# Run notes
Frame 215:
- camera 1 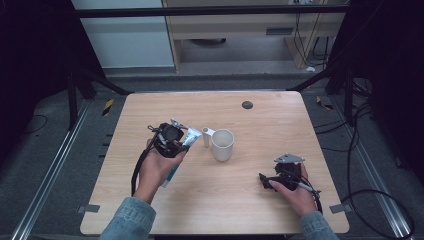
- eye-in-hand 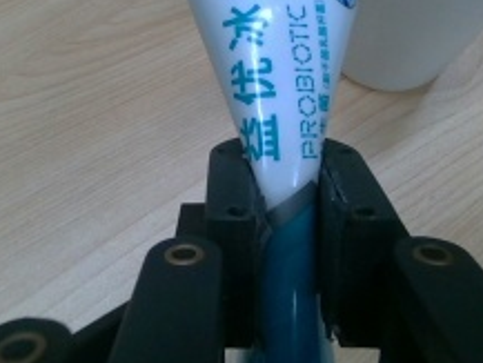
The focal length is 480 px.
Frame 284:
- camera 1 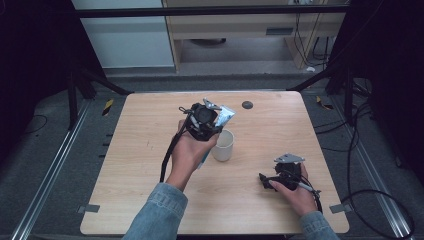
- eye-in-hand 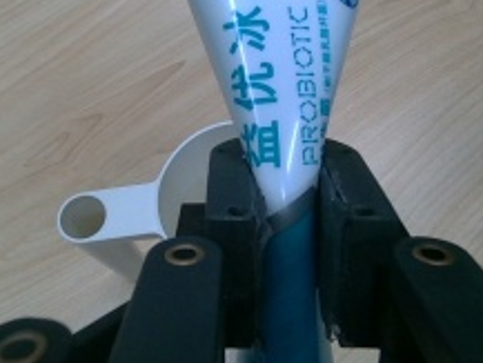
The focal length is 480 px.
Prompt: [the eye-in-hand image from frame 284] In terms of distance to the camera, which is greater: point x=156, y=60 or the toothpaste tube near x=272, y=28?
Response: Point x=156, y=60

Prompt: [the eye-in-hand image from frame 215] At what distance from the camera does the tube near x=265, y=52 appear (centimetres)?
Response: Approximately 8.3 centimeters

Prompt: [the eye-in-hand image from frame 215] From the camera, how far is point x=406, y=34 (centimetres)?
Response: Approximately 18.8 centimeters

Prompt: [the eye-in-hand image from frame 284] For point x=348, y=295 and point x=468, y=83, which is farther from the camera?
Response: Point x=468, y=83

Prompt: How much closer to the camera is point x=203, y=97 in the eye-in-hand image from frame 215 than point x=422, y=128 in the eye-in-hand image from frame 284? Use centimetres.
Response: 8.5 centimeters

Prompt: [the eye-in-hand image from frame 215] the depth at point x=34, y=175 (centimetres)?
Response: Approximately 23.4 centimeters

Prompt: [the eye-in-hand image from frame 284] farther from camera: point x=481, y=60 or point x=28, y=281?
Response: Point x=481, y=60

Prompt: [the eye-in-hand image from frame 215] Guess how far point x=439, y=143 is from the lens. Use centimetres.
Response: Approximately 23.7 centimeters

